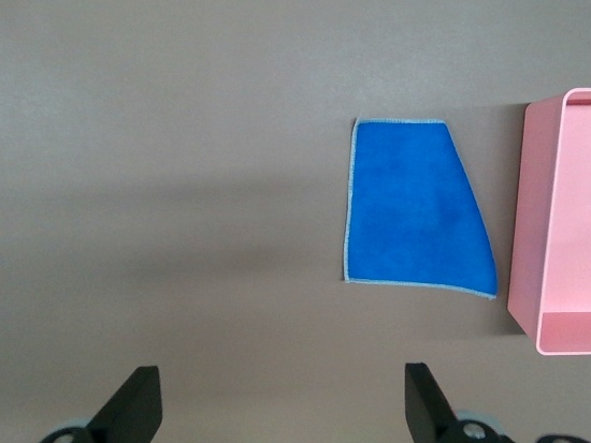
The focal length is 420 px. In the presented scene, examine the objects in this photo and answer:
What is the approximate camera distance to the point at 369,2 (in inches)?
20.26

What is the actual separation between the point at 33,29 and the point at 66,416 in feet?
1.888

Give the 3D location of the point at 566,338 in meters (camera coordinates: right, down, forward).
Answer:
(0.358, 0.155, 0.531)

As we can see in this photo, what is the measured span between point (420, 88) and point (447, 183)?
13.3cm

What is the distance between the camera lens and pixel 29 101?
56.2cm

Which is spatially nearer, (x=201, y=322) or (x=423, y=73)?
(x=423, y=73)

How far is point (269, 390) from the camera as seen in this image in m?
0.647

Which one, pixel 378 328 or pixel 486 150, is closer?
pixel 486 150

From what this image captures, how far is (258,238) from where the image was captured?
592 millimetres

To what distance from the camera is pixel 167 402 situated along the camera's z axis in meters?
0.659

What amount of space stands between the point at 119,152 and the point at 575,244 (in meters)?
0.648

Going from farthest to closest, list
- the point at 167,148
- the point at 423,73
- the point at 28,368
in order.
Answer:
the point at 28,368 → the point at 167,148 → the point at 423,73

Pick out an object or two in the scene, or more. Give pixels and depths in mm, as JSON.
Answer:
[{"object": "cloth", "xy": [414, 217], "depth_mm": 574}]

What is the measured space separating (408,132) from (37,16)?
19.75 inches

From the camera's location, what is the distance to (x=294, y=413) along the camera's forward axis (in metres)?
0.655

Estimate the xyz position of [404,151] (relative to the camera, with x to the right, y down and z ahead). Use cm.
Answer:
(14.7, -9.4, 55.4)

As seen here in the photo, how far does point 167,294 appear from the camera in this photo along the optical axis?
617 mm

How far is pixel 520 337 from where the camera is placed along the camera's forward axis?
0.609 metres
